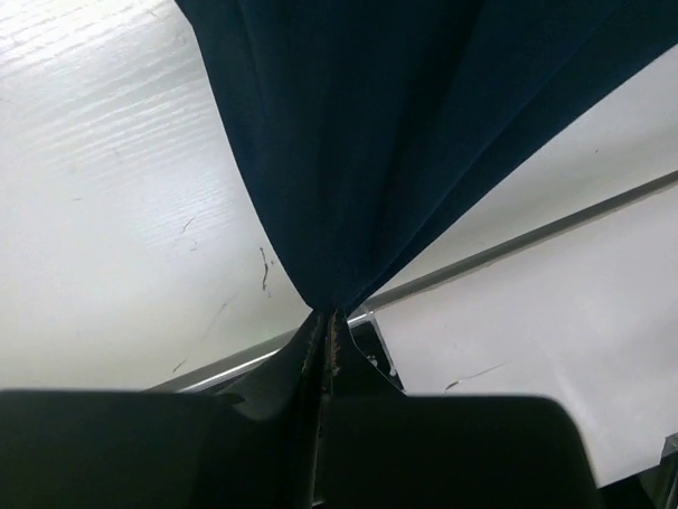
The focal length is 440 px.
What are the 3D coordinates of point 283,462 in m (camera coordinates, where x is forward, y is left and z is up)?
(0.053, 0.007, -0.025)

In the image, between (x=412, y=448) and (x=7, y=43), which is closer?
(x=412, y=448)

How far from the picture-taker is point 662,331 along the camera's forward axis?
1.677ft

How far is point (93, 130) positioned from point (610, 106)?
365 millimetres

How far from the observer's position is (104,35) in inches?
9.50

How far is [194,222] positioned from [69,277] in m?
0.10

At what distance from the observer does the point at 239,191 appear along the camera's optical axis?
30.7cm

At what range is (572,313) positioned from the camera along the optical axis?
0.45 metres

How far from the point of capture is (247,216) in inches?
12.56

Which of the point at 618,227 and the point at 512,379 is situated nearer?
the point at 618,227

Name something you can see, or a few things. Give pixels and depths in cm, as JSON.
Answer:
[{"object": "shorts", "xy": [356, 137], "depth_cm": 25.1}]

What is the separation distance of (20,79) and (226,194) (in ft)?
0.42

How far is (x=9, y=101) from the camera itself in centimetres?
24.8

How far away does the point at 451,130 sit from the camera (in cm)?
26.4

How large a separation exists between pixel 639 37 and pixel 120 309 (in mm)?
403

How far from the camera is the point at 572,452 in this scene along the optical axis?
31 mm

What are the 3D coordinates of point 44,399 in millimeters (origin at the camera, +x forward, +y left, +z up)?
(34, 23, -11)

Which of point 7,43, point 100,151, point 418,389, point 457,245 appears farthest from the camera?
point 418,389
